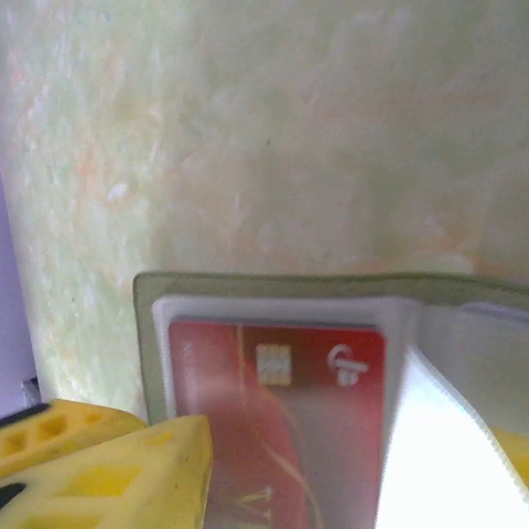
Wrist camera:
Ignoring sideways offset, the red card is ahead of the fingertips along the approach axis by 2 cm.
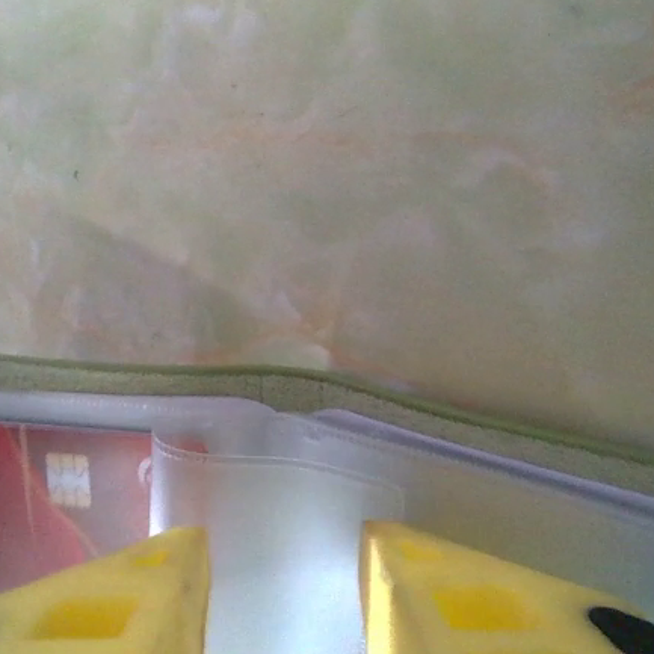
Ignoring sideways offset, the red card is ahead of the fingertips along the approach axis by 2 cm.
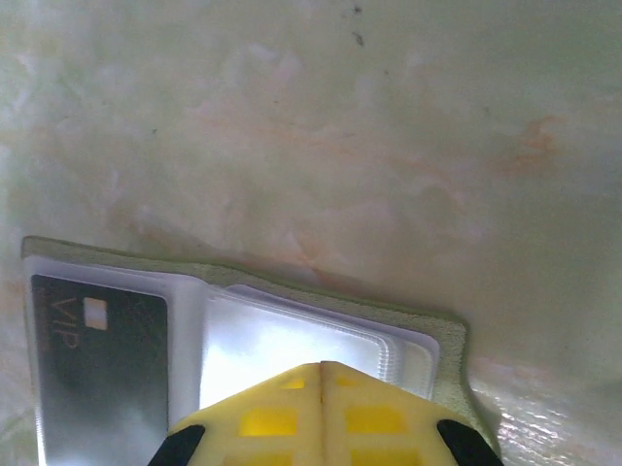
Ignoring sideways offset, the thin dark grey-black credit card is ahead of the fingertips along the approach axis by 4 cm.
